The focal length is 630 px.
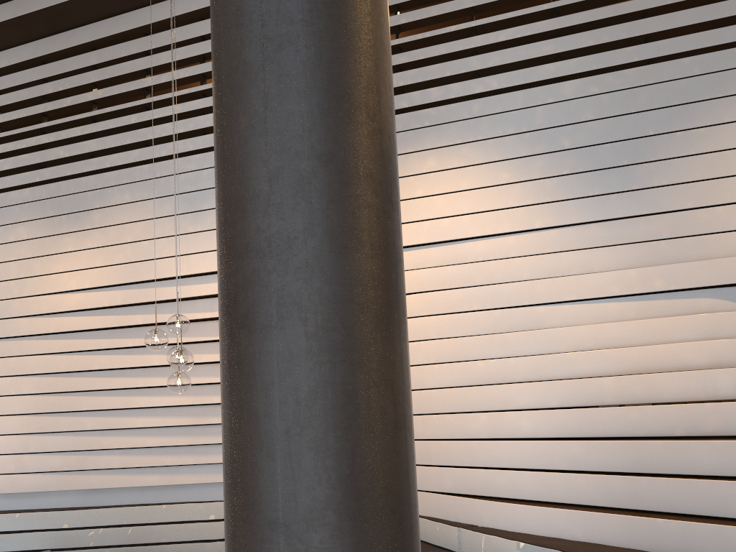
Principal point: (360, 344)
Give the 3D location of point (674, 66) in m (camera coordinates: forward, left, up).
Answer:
(4.28, -2.12, 1.88)

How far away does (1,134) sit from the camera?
6182mm

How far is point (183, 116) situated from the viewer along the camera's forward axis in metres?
5.58

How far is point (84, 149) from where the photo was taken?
5803mm

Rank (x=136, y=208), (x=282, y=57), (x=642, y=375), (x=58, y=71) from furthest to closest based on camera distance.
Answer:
(x=58, y=71) > (x=136, y=208) > (x=642, y=375) > (x=282, y=57)

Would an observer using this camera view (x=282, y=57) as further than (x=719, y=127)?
No

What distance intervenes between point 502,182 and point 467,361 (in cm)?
132

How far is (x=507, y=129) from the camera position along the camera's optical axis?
4.60m

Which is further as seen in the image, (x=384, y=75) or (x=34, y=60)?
(x=34, y=60)

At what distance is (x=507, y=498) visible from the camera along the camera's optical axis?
4011 mm

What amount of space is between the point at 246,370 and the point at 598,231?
3.81 metres

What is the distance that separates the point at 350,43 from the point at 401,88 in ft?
13.3

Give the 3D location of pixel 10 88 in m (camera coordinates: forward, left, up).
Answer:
(6.33, 3.50, 2.56)

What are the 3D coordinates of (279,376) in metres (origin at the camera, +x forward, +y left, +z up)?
(1.09, 0.14, -0.05)

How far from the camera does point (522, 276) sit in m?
4.48

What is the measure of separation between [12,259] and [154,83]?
212cm

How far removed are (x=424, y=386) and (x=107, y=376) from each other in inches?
118

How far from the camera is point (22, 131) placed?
20.0ft

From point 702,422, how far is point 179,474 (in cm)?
435

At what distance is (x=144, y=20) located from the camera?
225 inches

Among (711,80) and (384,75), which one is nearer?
(384,75)

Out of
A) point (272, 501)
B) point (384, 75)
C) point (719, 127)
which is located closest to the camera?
point (272, 501)

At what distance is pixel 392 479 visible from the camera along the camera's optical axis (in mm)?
1120
